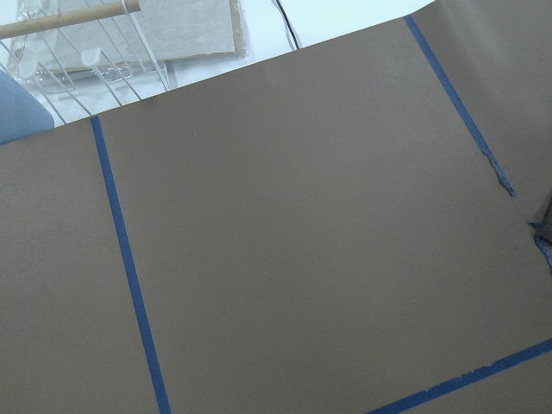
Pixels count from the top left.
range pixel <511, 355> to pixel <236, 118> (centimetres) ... 37.3
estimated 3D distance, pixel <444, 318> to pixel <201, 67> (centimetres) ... 47.4
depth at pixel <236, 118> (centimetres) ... 46.6
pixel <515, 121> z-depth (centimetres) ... 45.3
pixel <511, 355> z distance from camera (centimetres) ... 37.9
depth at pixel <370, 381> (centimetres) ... 37.7
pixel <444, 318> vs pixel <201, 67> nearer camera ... pixel <444, 318>
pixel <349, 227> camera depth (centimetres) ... 42.2
